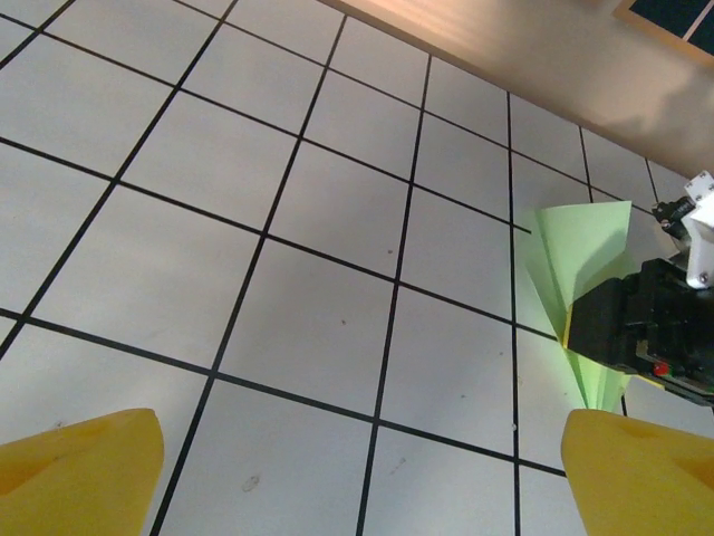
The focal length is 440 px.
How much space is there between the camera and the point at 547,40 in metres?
0.474

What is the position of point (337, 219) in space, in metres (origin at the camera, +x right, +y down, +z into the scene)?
(-0.013, -0.038, 0.328)

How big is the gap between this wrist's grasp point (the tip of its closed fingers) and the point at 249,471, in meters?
0.162

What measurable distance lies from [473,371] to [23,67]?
37.1 cm

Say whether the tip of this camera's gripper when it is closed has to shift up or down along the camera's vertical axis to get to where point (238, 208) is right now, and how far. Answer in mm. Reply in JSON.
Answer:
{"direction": "up", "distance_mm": 77}

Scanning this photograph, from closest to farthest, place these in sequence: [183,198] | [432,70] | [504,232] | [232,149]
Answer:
[183,198]
[232,149]
[504,232]
[432,70]

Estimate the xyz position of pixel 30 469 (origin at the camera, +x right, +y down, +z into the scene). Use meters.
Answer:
(-0.053, 0.032, 0.071)

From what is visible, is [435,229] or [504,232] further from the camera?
[504,232]

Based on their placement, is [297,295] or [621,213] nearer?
[297,295]

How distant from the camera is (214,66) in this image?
359 mm

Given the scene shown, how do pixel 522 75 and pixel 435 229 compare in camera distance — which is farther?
pixel 522 75

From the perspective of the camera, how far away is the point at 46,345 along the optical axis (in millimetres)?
223

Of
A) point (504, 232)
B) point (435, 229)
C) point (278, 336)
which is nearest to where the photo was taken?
point (278, 336)

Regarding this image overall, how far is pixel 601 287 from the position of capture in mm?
299

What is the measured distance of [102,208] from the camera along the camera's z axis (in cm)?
26.9

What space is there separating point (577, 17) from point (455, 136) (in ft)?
0.621

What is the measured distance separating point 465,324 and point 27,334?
268 millimetres

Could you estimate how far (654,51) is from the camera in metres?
0.467

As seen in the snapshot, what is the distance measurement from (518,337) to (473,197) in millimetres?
132

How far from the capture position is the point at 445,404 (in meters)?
0.286

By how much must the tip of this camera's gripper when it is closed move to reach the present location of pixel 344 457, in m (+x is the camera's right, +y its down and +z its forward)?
(-0.008, 0.071, 0.155)

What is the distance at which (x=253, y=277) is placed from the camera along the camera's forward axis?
282mm

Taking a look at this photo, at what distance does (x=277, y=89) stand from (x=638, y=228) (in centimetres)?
39.1

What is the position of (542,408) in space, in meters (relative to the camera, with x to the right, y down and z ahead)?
(0.133, 0.097, 0.311)

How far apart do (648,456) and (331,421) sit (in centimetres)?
20.3

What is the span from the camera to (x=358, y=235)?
0.328 meters

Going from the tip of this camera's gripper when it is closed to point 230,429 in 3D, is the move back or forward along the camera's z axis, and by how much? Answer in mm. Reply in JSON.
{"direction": "forward", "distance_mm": 141}
